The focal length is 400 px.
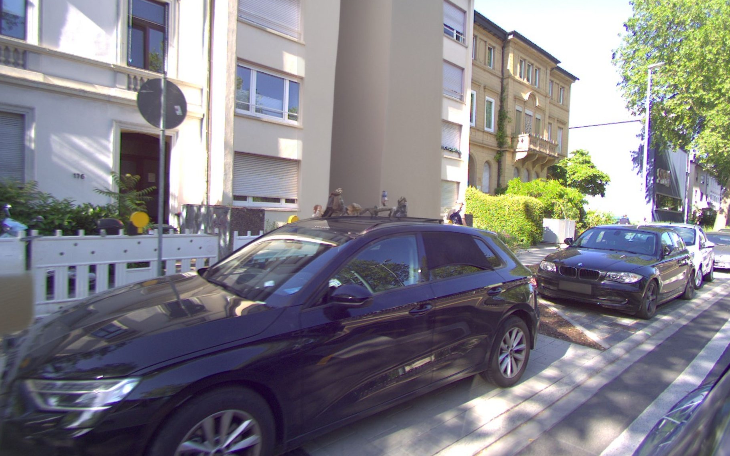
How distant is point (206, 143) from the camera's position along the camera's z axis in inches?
489

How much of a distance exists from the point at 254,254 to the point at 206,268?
410mm

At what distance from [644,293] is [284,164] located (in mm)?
10722

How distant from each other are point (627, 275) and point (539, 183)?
17739 mm

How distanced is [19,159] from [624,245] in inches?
553

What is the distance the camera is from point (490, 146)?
23.5 m

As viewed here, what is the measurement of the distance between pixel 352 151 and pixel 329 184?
5.73 ft

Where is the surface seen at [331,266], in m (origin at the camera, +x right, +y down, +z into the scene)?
(-0.35, 0.38, 4.08)

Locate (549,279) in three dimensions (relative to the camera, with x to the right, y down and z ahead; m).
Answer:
(3.15, 0.84, 6.86)

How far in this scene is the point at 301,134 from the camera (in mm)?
13783

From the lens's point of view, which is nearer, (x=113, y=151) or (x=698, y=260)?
(x=698, y=260)

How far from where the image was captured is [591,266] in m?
6.93

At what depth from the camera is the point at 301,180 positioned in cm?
1399

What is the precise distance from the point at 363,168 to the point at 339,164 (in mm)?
1318

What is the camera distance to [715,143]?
2601cm

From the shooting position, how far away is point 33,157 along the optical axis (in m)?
9.62

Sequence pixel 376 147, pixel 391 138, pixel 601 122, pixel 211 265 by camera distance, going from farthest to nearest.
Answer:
pixel 601 122 → pixel 391 138 → pixel 376 147 → pixel 211 265

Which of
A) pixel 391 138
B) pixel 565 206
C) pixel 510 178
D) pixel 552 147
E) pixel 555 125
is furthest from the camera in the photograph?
pixel 555 125

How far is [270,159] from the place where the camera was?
1320 centimetres

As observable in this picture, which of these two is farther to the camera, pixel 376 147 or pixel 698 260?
pixel 376 147

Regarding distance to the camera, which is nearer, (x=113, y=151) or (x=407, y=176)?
(x=113, y=151)

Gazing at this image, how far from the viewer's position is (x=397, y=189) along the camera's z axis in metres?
18.0

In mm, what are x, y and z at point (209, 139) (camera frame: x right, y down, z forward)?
(-4909, -2678, 12353)
